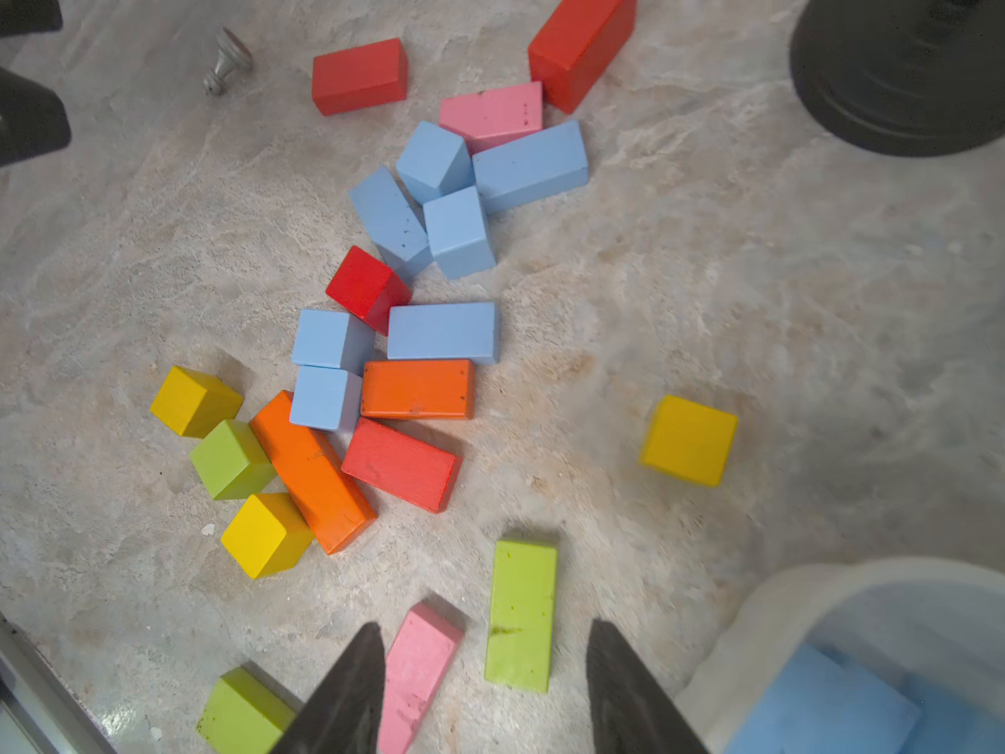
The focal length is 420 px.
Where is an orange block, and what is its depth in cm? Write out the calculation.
Position in the image: (325, 493)
Endpoints: (269, 403), (353, 539)
Apparent span = √((353 - 269)² + (539 - 403)²) = 160 px
Real span ≈ 9.2 cm
Distance from the camera = focal length × real span / apparent span = 420 × 9.2 / 160 = 24.1 cm
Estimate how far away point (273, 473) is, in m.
0.255
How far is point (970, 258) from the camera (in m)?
0.195
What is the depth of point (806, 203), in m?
0.216
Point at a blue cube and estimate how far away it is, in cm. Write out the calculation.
Position in the image: (434, 163)
Endpoints: (418, 124), (446, 194)
Apparent span = √((446 - 418)² + (194 - 124)²) = 75 px
Real span ≈ 4.2 cm
Distance from the camera = focal length × real span / apparent span = 420 × 4.2 / 75 = 23.5 cm
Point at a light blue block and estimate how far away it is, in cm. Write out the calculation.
Position in the image: (530, 168)
Endpoints: (477, 184), (585, 150)
Apparent span = √((585 - 477)² + (184 - 150)²) = 113 px
Real span ≈ 6.2 cm
Distance from the camera = focal length × real span / apparent span = 420 × 6.2 / 113 = 23.0 cm
